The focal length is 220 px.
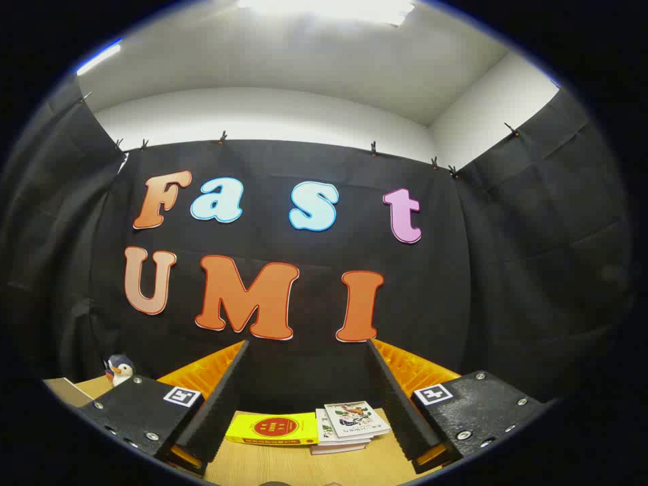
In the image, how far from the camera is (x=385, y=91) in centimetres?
196.1

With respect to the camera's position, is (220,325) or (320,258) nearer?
(220,325)

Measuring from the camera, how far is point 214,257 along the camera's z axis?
829 millimetres

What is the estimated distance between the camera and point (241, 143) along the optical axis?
1.11m

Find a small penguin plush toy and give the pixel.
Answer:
(119, 368)

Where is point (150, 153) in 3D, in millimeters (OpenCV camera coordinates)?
(-1134, -705, 1012)

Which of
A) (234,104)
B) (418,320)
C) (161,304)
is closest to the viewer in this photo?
(161,304)

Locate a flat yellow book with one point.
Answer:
[273, 428]

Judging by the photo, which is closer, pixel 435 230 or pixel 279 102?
pixel 435 230

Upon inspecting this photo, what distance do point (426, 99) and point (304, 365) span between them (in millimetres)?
3146

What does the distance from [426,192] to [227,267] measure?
3.801 feet

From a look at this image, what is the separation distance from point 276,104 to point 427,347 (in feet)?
8.67

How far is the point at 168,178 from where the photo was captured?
95.3 cm

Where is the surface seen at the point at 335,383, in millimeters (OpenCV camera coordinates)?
(52, 616, 687)

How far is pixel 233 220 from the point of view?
2.987 ft

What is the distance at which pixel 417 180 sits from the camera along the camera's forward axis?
3.990 ft

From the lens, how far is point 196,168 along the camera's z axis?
100.0 cm

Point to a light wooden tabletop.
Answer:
(277, 466)

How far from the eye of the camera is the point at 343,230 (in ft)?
3.20

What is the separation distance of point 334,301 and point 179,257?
0.69 metres
